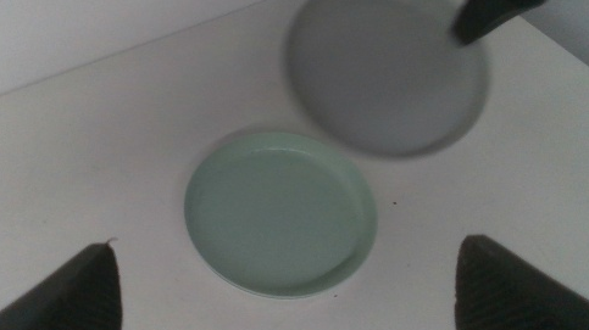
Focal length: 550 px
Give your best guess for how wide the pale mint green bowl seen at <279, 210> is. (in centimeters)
18.2 cm
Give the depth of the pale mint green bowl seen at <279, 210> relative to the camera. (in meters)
0.540 m
